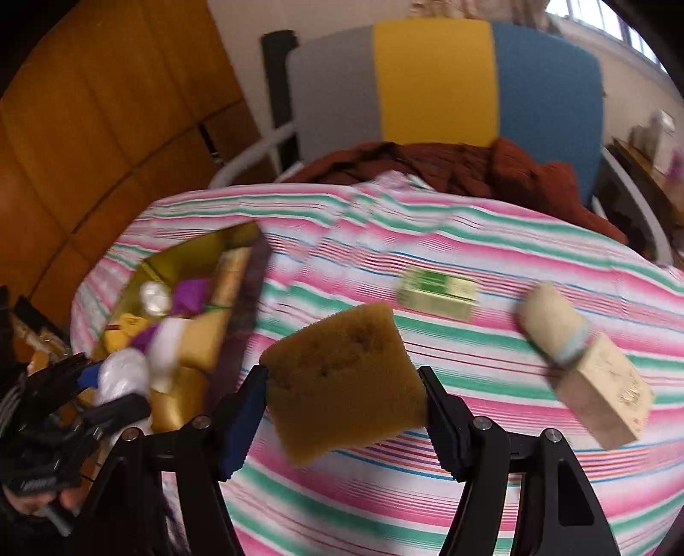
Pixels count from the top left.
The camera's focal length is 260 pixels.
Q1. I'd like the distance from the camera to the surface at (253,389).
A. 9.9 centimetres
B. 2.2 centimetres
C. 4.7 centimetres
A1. A

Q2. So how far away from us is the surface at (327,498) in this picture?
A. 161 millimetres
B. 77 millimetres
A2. A

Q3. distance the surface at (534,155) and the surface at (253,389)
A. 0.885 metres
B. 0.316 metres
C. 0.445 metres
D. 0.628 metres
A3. A

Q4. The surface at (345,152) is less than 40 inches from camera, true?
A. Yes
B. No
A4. A

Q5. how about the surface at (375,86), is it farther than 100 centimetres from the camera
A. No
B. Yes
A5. A

